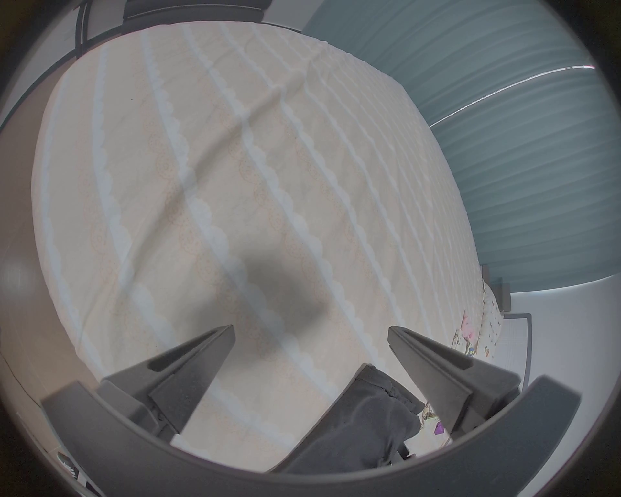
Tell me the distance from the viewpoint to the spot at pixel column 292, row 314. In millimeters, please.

150 mm

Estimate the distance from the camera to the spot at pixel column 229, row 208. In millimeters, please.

135 mm

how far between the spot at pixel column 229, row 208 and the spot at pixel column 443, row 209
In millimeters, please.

624 mm

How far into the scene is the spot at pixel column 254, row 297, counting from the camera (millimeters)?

135 mm

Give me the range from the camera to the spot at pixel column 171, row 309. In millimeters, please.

100 mm

